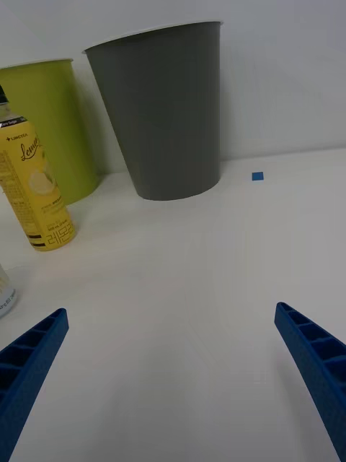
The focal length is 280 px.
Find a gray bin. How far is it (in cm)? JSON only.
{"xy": [162, 103], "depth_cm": 38.3}
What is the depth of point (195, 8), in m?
0.467
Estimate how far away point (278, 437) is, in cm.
16.0
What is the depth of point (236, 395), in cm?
18.4
